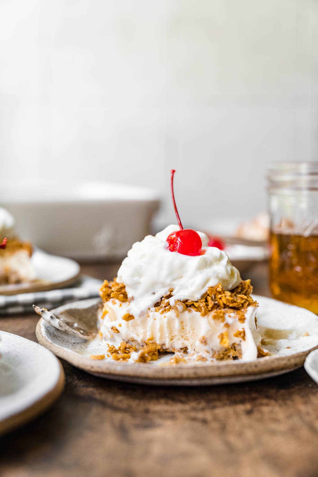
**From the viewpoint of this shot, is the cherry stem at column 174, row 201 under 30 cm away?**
Nope

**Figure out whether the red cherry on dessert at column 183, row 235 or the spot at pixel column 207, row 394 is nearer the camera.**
Should be the spot at pixel column 207, row 394.

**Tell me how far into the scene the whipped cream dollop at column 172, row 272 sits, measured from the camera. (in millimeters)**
That's 397 mm.

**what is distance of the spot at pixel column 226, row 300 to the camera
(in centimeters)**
Looks like 38.5 cm.

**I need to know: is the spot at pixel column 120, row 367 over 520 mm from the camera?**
Nope

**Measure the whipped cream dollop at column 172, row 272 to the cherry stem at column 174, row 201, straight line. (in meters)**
Straight line: 0.051 m.

